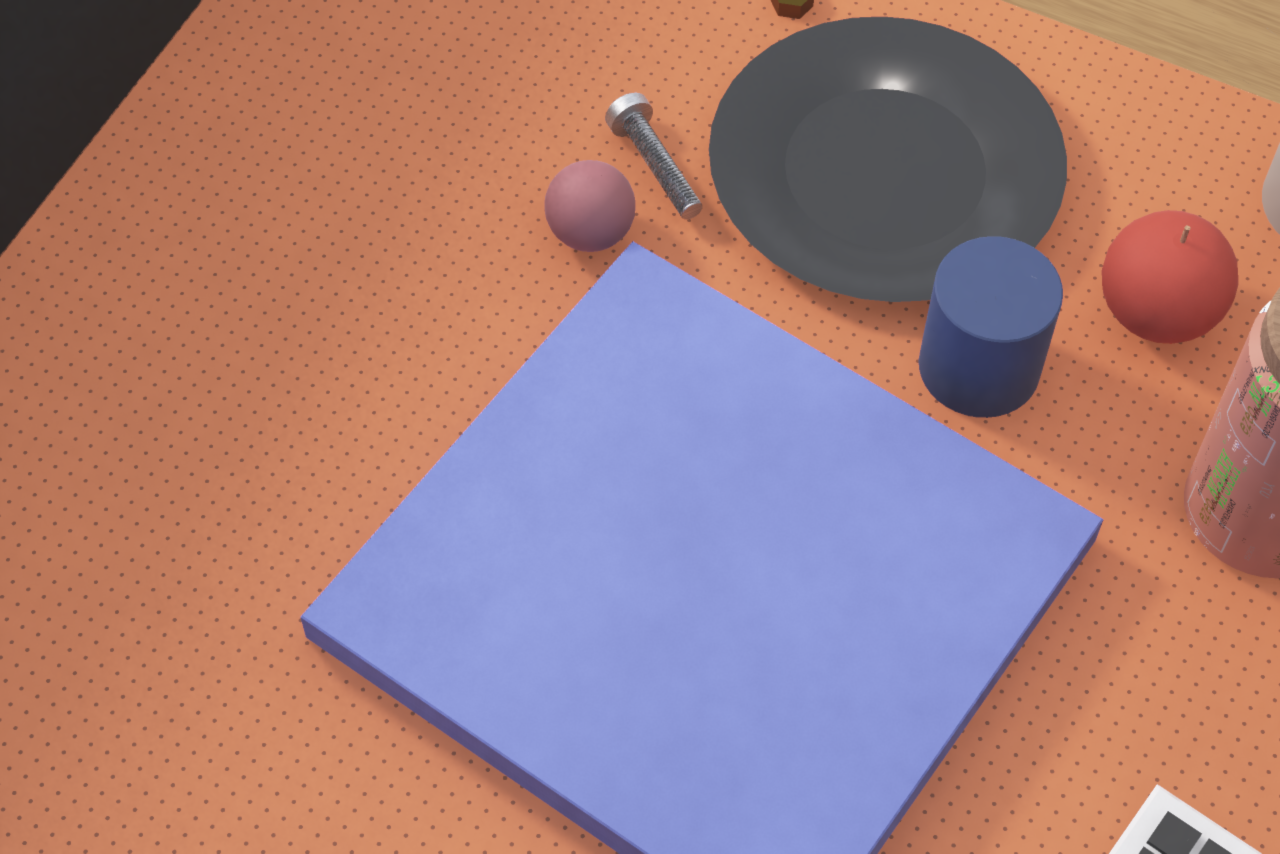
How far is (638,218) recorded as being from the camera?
3.575 feet

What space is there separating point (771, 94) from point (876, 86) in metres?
0.054

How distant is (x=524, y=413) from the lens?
39.69 inches

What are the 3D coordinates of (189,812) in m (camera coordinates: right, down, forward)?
(-0.185, 0.158, 0.934)

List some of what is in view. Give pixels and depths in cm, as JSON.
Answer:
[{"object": "plate", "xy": [883, 154], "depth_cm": 110.5}, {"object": "cylinder", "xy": [989, 326], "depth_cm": 98.2}]

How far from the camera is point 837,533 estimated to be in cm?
97.8

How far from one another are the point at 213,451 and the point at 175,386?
40 millimetres

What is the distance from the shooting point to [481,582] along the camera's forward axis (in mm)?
965

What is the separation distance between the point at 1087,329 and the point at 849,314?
4.36 inches

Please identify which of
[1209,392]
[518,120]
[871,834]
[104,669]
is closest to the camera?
[871,834]

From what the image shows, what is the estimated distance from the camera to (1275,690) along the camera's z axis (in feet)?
3.167

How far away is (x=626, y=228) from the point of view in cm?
106.0

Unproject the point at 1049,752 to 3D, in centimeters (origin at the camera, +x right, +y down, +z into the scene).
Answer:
(17.1, 13.6, 95.0)

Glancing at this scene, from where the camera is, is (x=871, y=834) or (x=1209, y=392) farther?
(x=1209, y=392)

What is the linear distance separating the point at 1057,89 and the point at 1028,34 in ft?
0.122

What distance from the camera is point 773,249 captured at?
3.489ft

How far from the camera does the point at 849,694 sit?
93.9 centimetres

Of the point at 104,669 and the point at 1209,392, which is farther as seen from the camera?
the point at 1209,392
